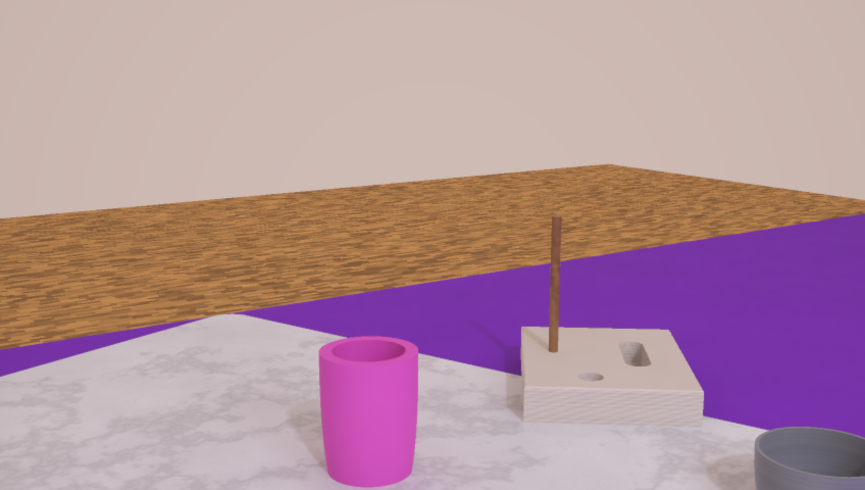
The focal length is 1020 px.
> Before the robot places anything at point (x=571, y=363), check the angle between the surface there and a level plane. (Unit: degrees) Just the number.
0
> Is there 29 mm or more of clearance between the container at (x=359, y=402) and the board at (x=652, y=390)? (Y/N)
Y
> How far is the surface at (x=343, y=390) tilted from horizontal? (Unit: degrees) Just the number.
90
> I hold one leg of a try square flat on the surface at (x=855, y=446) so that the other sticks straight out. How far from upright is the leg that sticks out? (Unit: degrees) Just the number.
88
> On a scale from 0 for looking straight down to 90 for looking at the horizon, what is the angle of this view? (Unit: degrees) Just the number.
79
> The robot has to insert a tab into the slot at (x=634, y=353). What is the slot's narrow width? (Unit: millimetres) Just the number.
11
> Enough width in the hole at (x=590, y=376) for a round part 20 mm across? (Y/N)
N
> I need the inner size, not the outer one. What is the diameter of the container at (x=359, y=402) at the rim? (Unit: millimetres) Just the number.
26
